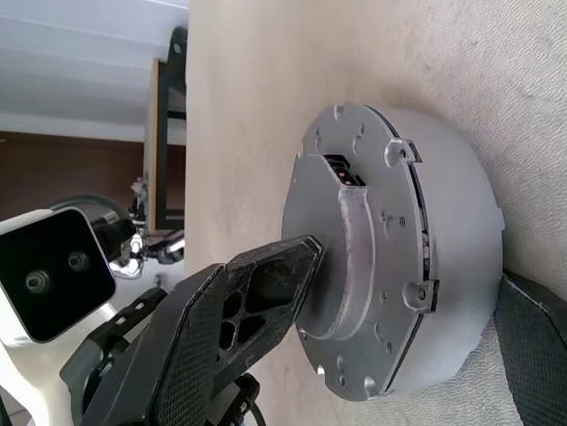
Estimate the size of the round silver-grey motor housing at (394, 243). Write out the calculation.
Real size ≈ 6.8 cm
Edges: (374, 108), (417, 389)
Size in the image = √((417 − 374)² + (389 − 108)²) = 284 px
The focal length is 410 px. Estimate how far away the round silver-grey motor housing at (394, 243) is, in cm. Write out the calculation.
Depth = focal length × real size / size in the image = 410 × 6.8 / 284 = 9.8 cm
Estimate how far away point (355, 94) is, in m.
0.172
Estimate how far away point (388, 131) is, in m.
0.095
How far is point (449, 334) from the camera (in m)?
0.091
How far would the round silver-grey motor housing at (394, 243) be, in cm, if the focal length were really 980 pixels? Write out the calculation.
Depth = focal length × real size / size in the image = 980 × 6.8 / 284 = 23.5 cm
